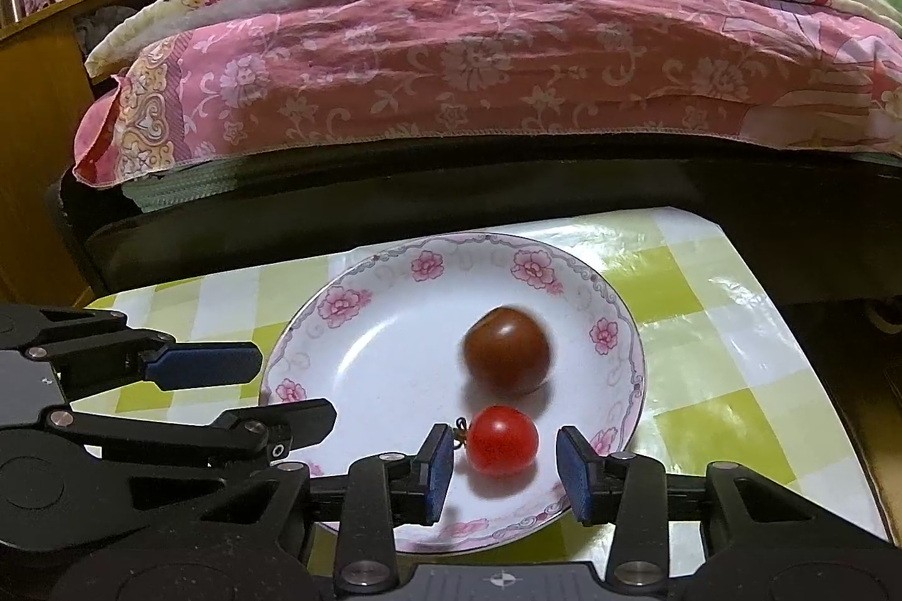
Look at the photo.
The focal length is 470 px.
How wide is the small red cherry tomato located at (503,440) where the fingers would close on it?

I'd estimate 3.0 centimetres.

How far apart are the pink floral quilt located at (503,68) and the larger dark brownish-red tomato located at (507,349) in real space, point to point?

Close to 18.0 centimetres.

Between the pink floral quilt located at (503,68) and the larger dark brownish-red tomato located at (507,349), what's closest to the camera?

The larger dark brownish-red tomato, by the look of it.

